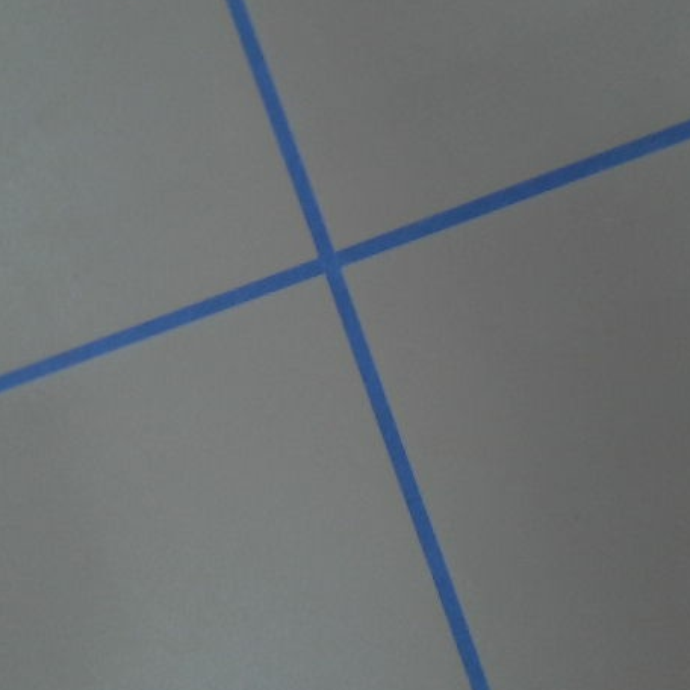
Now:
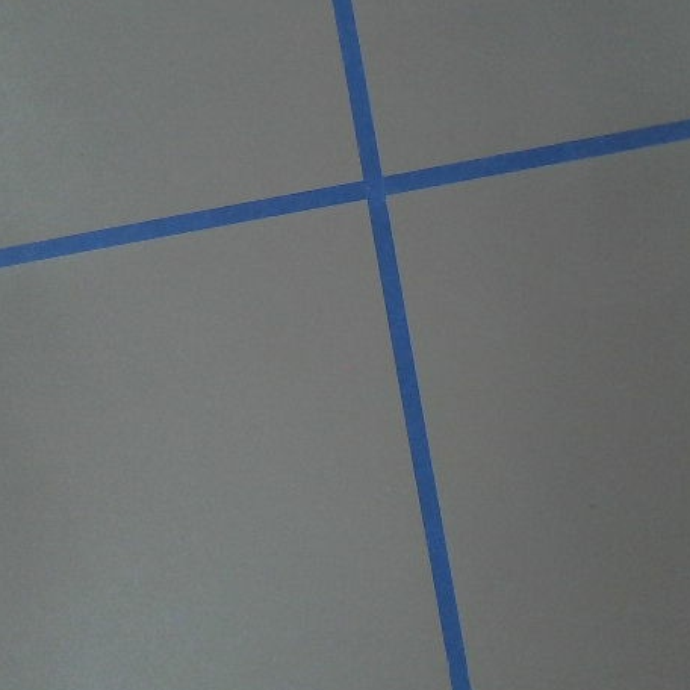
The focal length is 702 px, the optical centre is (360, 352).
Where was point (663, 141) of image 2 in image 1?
[579, 176]
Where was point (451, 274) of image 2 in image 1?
[410, 327]
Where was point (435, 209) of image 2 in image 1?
[386, 272]
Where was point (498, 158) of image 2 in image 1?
[434, 217]
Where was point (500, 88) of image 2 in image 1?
[425, 156]
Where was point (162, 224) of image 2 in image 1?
[152, 325]
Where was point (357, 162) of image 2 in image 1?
[311, 243]
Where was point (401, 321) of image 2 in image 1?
[373, 376]
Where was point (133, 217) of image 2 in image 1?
[127, 322]
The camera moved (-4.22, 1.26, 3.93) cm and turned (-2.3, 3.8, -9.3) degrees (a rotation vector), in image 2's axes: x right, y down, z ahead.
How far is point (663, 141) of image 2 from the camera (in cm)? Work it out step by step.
Same point in image 1: (579, 176)
Lens distortion: small
Corrected for the turn = (579, 176) rotated by (2.3, -3.8, 9.3) degrees = (558, 183)
Disparity in x = 558 - 663 = -105 px
Pixels from centre = 558 - 360 = 198 px
Depth = (focal length * move right - pixels from centre * move ahead) / disparity = (702 * (-4.22) - 198 * 3.93) / (-105) = (-2962.44 - 778.14) / (-105) = -3740.58 / (-105) = 35.6 cm
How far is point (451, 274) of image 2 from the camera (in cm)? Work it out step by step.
Same point in image 1: (410, 327)
Lens distortion: small
Corrected for the turn = (410, 327) rotated by (2.3, -3.8, 9.3) degrees = (369, 304)
Disparity in x = 369 - 451 = -82 px
Pixels from centre = 369 - 360 = 9 px
Depth = (focal length * move right - pixels from centre * move ahead) / disparity = (702 * (-4.22) - 9 * 3.93) / (-82) = (-2962.44 - 35.37) / (-82) = -2997.81 / (-82) = 36.6 cm
